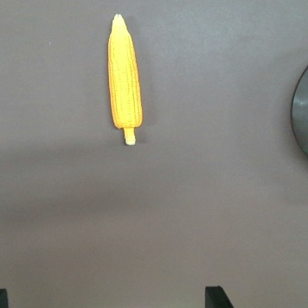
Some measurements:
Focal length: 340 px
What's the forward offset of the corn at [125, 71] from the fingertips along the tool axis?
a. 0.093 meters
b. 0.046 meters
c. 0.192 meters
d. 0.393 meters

d.

